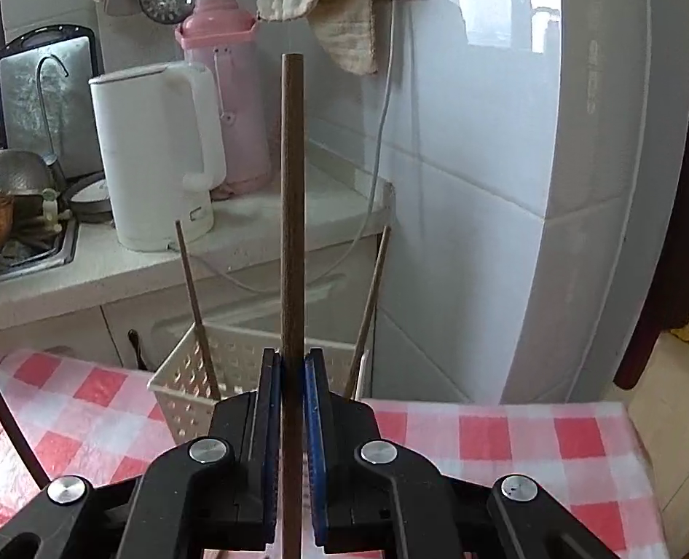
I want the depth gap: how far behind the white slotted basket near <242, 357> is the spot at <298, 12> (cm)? My estimate is 16.8 cm.
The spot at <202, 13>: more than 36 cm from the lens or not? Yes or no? Yes.
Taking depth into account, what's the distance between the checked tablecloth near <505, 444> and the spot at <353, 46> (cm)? Straight line: 52.4 cm.
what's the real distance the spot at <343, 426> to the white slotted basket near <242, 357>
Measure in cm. Estimated: 29.0 cm.
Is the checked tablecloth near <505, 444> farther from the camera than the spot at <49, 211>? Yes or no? No.
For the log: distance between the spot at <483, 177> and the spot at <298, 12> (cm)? It's about 33.4 cm.
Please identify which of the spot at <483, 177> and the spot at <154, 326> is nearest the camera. It looks like the spot at <483, 177> is nearer.
